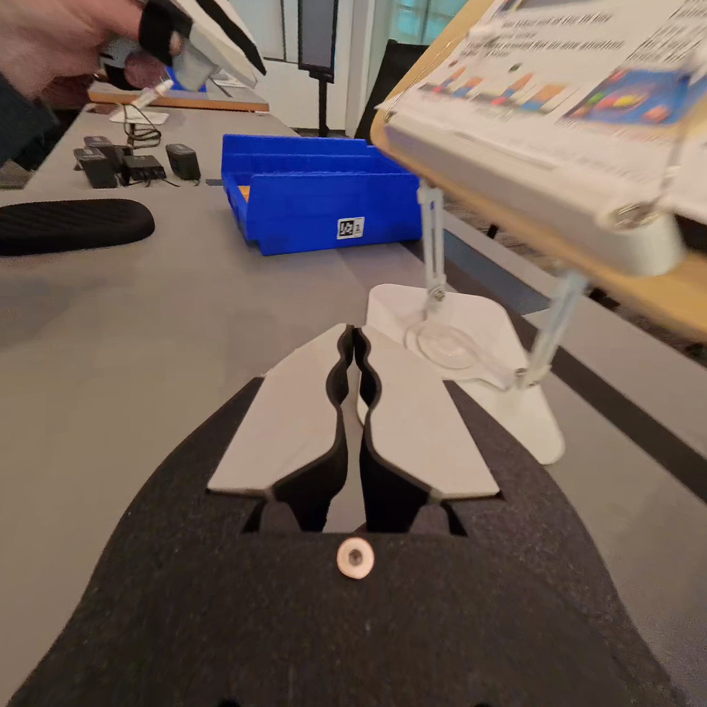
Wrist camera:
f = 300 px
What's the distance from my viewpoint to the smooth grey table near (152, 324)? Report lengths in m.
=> 0.293 metres
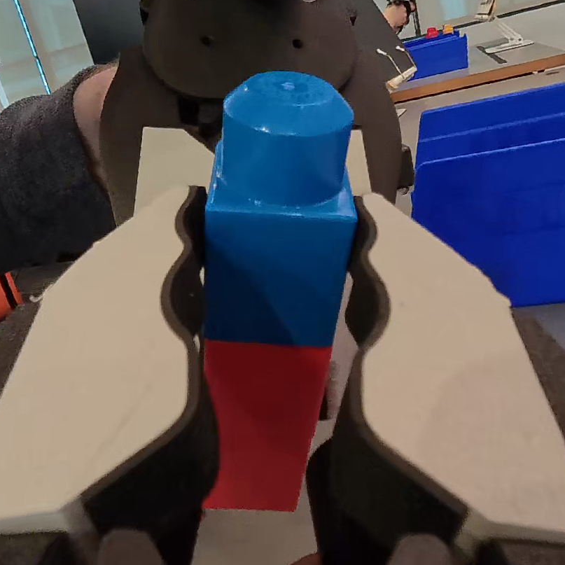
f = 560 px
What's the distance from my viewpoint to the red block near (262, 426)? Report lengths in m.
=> 0.149 metres
